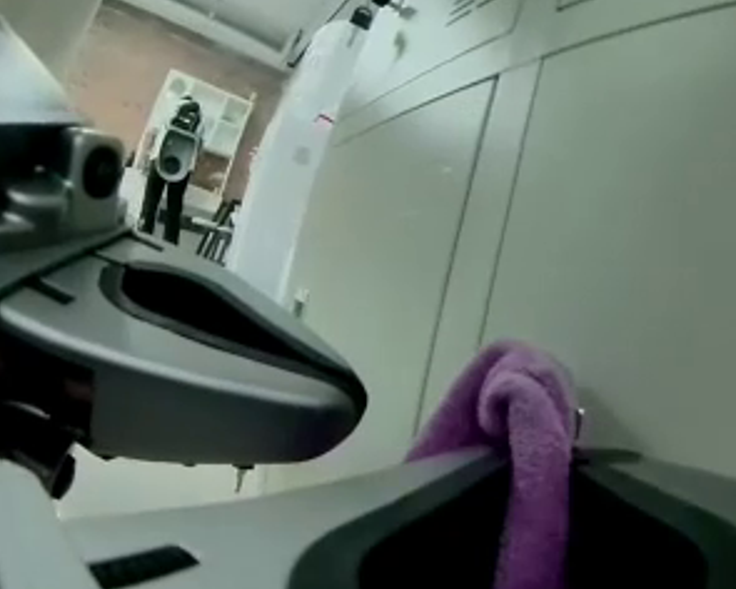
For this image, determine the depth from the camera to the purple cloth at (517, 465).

9.0cm

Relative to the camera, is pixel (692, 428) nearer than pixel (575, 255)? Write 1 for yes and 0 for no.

1

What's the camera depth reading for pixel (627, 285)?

9.3cm

